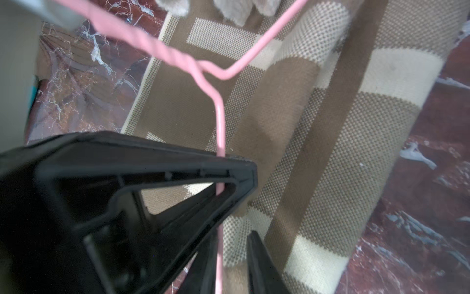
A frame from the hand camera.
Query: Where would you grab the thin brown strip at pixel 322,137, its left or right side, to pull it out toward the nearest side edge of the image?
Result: Right.
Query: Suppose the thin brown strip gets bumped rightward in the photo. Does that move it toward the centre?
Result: No.
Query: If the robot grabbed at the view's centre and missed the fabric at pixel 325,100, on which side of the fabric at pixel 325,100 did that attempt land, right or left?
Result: Left.
